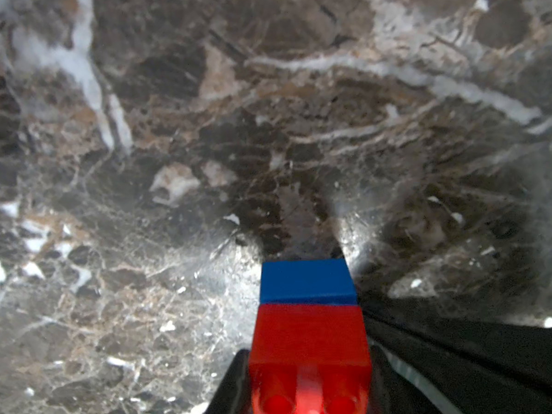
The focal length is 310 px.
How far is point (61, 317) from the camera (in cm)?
12.2
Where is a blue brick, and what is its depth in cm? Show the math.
Pixel: (307, 280)
Edge pixels: (260, 282), (353, 282)
Apparent size = 353 - 260 = 93 px
Actual size: about 3.1 cm
Distance from the camera = focal length * actual size / apparent size = 310 * 3.1 / 93 = 10.3 cm
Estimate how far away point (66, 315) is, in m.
0.122
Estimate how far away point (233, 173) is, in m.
0.104
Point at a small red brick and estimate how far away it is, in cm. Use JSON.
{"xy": [309, 338], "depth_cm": 8.6}
